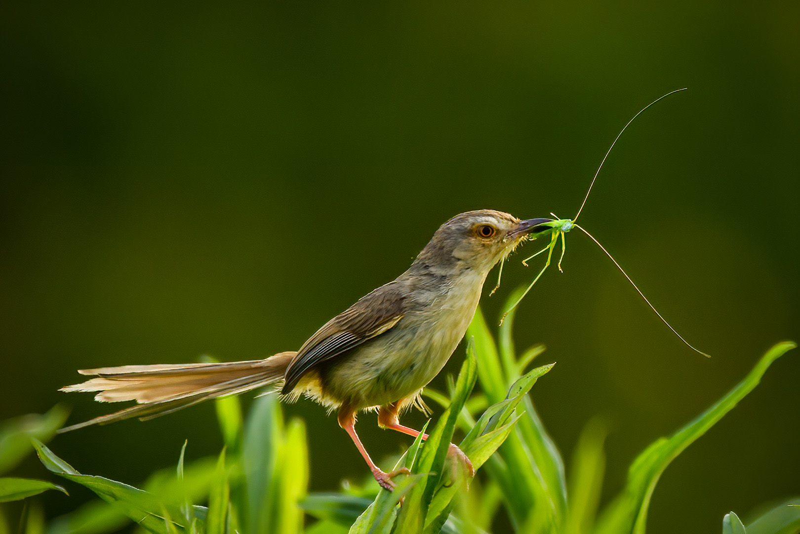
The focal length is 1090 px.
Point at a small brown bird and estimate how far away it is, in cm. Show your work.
Position in the image: (348, 342)
Edge pixels: (64, 430), (548, 222)
Span in pixels = sqrt((548 - 64)**2 + (430 - 222)**2) = 527 px
Real span ~ 13.1 cm
Distance from the camera = focal length * real span / span in pixels = 1090 * 13.1 / 527 = 27.1 cm
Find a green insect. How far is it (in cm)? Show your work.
Position in the image: (571, 224)
Edge pixels: (501, 323), (655, 99)
Span in pixels = sqrt((655 - 501)**2 + (323 - 99)**2) = 272 px
Real span ~ 6.6 cm
Distance from the camera = focal length * real span / span in pixels = 1090 * 6.6 / 272 = 26.4 cm
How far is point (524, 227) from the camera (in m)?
0.280
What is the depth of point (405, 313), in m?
0.268
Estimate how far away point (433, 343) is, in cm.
26.1
